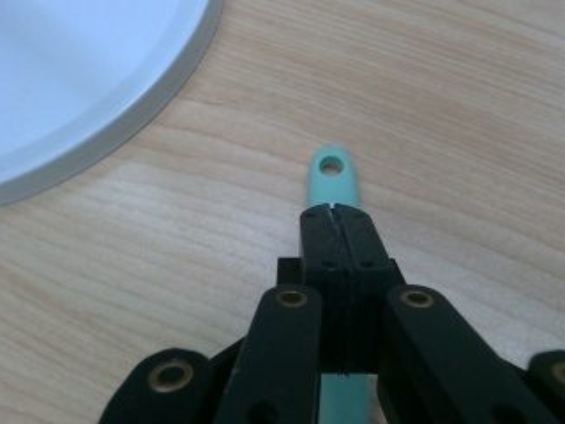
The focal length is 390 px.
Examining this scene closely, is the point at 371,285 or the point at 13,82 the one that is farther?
the point at 13,82

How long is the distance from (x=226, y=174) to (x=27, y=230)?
0.07 metres

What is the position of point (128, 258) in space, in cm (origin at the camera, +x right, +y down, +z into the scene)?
(-5.1, 1.6, 13.1)

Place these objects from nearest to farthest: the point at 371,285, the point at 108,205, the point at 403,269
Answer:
the point at 371,285 → the point at 403,269 → the point at 108,205

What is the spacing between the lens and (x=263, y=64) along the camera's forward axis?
154 mm

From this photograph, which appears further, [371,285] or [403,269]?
[403,269]

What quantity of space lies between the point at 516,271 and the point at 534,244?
1.1cm

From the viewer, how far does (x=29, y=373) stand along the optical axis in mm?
121

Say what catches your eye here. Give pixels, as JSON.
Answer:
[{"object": "handle", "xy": [329, 172]}]

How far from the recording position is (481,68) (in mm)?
142

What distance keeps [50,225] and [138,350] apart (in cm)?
5.7

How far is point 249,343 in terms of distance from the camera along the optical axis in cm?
5.9

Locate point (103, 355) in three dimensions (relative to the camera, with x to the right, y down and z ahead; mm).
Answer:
(-55, 44, 120)

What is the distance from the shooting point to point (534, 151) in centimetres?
12.7

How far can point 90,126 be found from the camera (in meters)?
0.14

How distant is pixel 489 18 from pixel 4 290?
0.675 feet

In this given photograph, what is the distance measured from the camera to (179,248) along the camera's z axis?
0.426ft

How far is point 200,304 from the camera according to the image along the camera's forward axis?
0.12 metres
